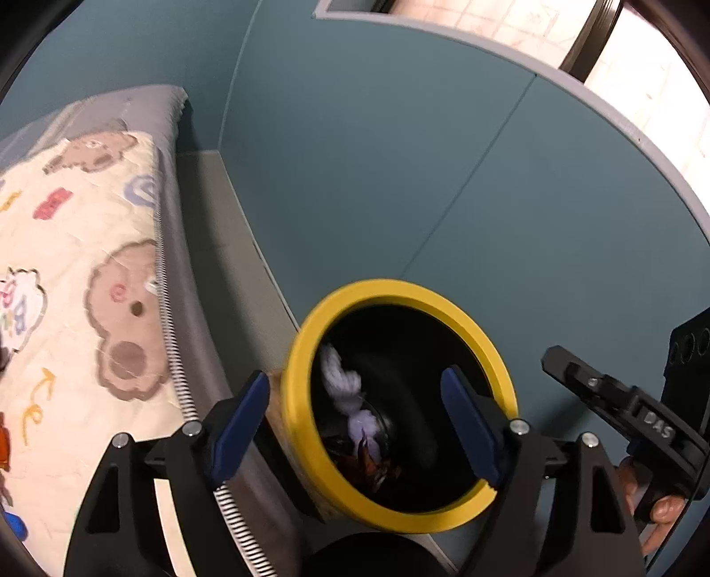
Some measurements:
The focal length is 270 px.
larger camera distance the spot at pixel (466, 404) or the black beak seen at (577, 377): the black beak seen at (577, 377)
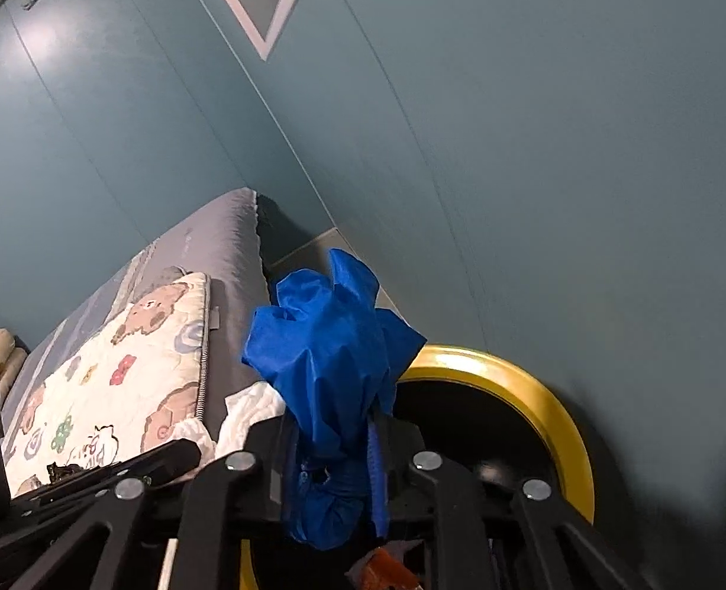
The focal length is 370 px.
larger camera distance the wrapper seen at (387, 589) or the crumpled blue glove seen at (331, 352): the wrapper
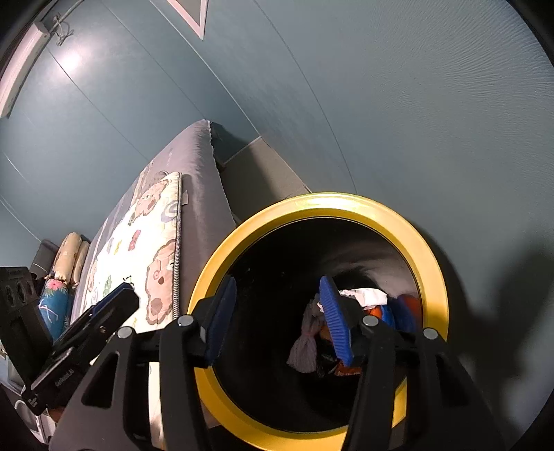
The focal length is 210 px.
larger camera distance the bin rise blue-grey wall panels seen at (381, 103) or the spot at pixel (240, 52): the spot at pixel (240, 52)
